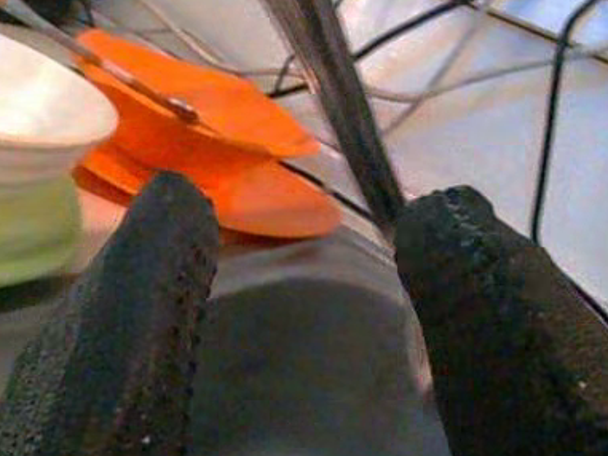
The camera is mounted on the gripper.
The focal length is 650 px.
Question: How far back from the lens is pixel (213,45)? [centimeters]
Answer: 62.4 cm

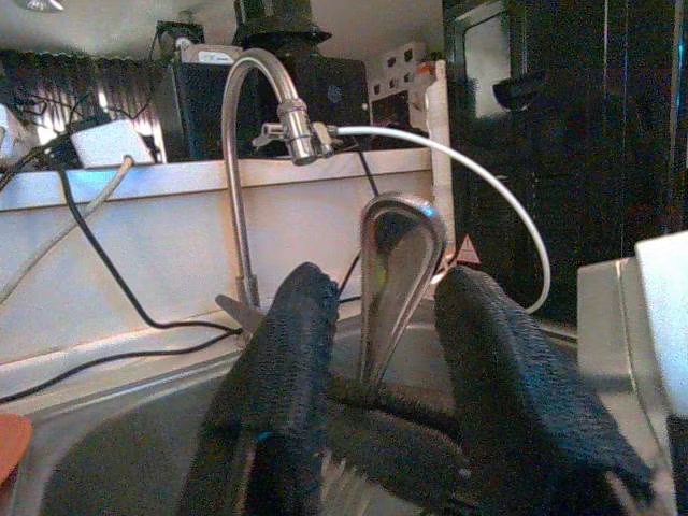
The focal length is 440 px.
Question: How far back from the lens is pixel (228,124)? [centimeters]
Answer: 48.4 cm

